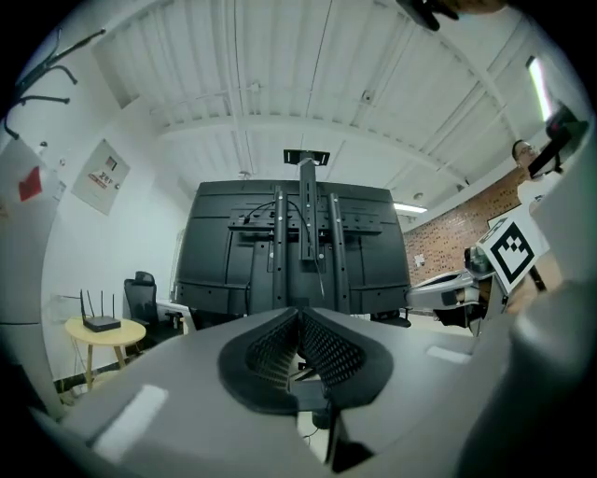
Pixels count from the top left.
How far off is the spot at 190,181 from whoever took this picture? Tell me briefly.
229 cm or so.
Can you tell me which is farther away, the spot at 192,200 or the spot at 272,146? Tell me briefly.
The spot at 192,200 is farther.
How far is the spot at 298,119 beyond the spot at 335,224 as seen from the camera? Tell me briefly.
The gap is 83 cm.
